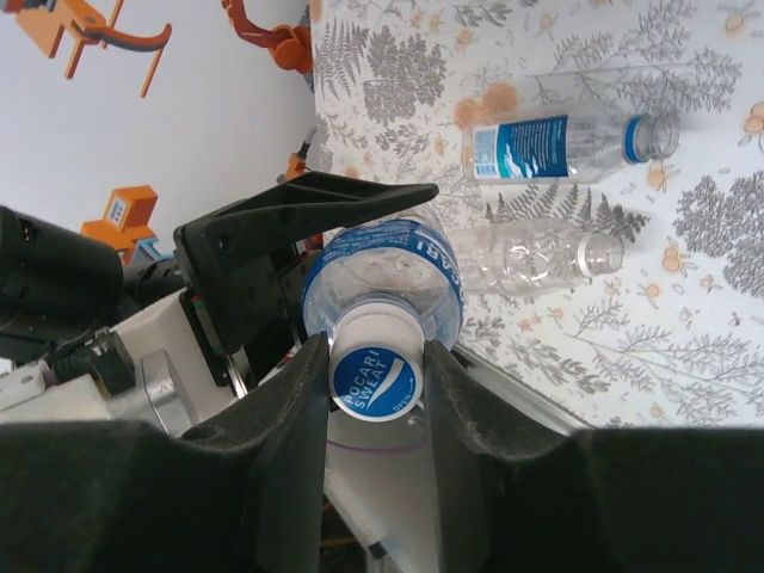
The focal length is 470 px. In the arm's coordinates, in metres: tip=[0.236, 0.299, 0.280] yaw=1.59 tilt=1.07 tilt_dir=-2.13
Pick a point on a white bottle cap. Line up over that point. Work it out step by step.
White bottle cap: pixel (375, 371)
Going straight down, the gripper lands at: (745, 233)
Offset right in the image: about 0.011 m (measured parallel to the ground, though from here the point appears left of the landing spot)
Offset up in the image: about -0.001 m
Image right, in the arm's axes = (cos(yaw), sin(yaw)) = (cos(1.59), sin(1.59)) = (-0.019, 1.000)
Image up, in the arm's axes = (-sin(yaw), cos(yaw)) = (-1.000, -0.019)
Move = offset right * image right + offset up * image up = 0.011 * (-0.019, 1.000) + (-0.001) * (-1.000, -0.019) = (0.001, 0.011) m
Target = tip + move = (0.236, 0.299) + (0.001, 0.011) = (0.237, 0.310) m
Length of the move = sqrt(0.001^2 + 0.011^2) = 0.011 m
Already lined up (within 0.02 m)? 0.011 < 0.02, so yes
